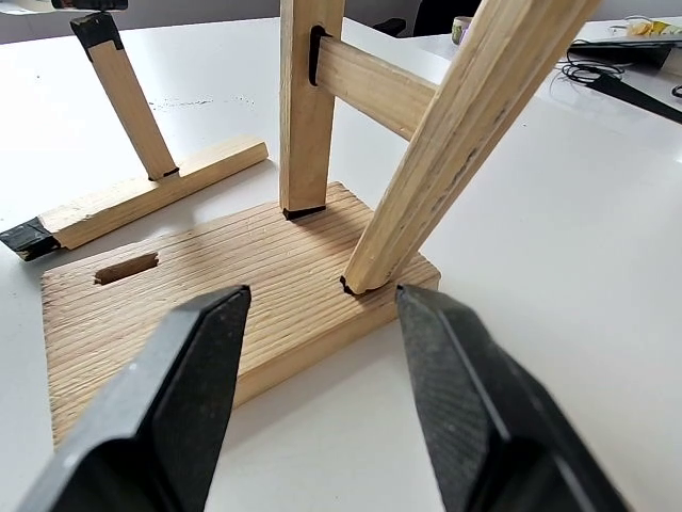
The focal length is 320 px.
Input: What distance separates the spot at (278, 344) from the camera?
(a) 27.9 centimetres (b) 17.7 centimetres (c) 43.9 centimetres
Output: (b) 17.7 centimetres
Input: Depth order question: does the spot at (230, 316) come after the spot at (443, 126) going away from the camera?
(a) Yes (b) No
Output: (b) No
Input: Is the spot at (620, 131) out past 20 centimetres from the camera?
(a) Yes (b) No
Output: (a) Yes
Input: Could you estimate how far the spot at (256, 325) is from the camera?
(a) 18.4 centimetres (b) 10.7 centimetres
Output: (a) 18.4 centimetres
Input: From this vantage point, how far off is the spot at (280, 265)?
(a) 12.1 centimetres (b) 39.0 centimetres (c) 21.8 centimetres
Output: (c) 21.8 centimetres
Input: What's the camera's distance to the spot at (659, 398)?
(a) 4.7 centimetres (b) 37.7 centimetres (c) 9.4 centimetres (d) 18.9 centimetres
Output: (d) 18.9 centimetres
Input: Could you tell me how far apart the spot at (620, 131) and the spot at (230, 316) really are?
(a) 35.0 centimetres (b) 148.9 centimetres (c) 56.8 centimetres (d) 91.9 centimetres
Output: (c) 56.8 centimetres
